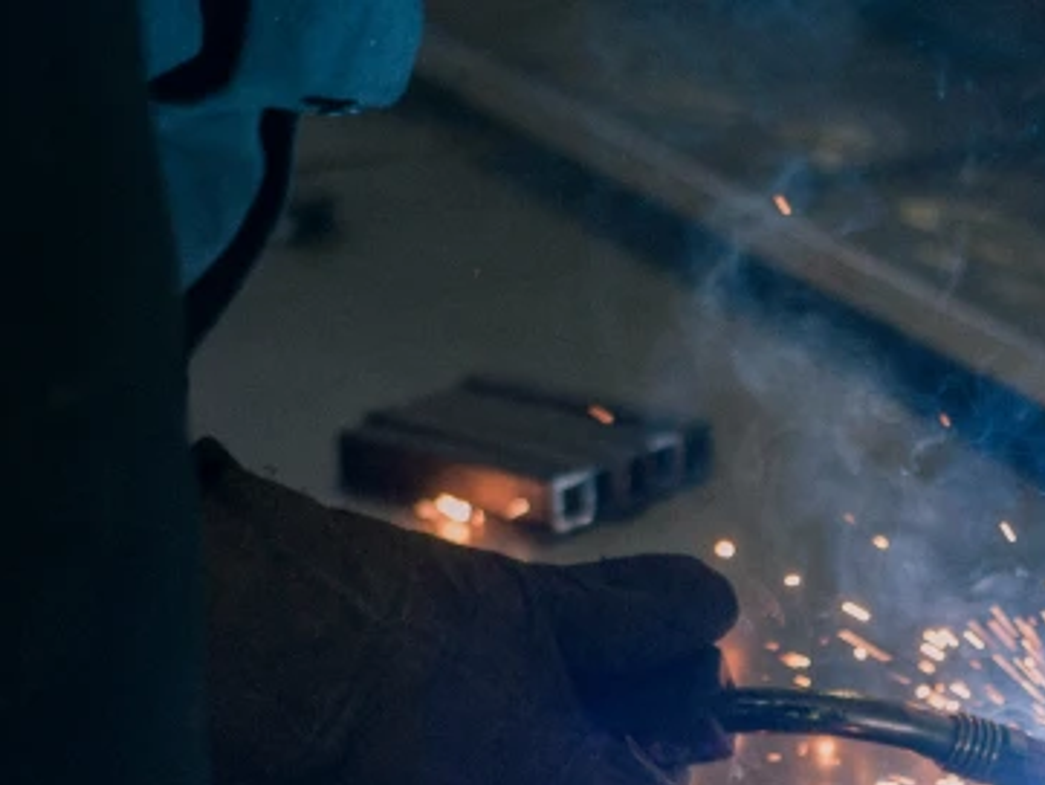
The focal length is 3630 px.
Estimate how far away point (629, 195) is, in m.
2.357
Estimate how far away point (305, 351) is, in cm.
211.9
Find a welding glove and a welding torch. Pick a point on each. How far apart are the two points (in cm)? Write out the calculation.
Welding glove: pixel (435, 685), depth ≈ 148.4 cm
Welding torch: pixel (864, 722), depth ≈ 156.3 cm
Difference in the image plane ≈ 17.5 cm
Depth difference = 156.3 - 148.4 = 7.9 cm
Total distance = √(difference in the image plane² + depth difference²) = √(17.5² + 7.9²) = 19.2 cm
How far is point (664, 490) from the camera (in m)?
1.913
